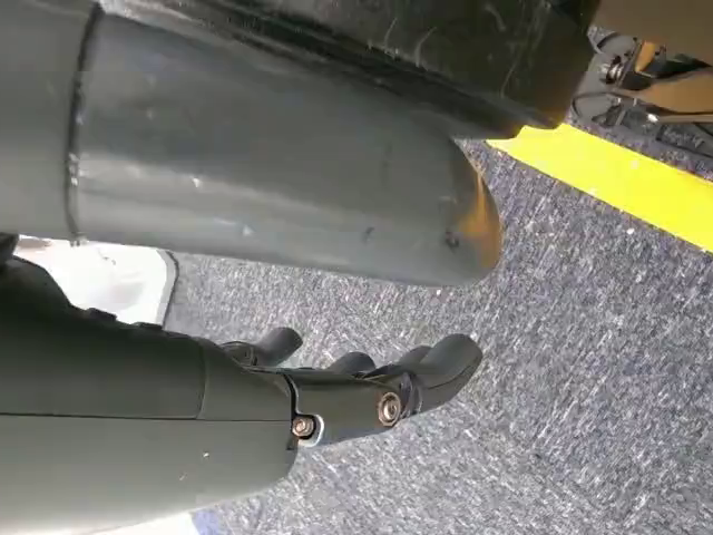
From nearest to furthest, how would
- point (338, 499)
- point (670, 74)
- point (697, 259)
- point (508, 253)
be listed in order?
point (670, 74), point (697, 259), point (508, 253), point (338, 499)

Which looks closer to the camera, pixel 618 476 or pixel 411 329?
pixel 618 476

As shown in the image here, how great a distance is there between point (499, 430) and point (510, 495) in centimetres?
8.8

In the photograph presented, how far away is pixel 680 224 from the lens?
0.505 metres

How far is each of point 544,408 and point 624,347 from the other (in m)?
0.128

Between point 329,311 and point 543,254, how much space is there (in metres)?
0.392

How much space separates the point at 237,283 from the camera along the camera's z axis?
1.038m

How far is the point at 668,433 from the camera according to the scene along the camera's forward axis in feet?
1.707

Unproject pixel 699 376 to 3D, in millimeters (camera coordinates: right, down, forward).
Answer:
(355, 113, 500)

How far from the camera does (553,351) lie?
600 mm

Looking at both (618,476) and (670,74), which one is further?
(618,476)

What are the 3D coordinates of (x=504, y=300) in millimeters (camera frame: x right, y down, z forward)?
(195, 44, 641)

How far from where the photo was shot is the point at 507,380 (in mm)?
642

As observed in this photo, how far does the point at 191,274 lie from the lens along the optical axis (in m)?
1.169

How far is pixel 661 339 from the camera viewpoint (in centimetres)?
52.1

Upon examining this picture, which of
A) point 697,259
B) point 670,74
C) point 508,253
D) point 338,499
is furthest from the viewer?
point 338,499

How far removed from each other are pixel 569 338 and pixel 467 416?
188mm

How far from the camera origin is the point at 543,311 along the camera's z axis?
606 mm

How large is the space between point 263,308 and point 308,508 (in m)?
0.402

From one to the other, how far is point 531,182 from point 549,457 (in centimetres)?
34.8

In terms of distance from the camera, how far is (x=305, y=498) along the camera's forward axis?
3.063ft

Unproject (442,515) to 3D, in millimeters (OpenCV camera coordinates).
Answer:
(129, 373, 720)
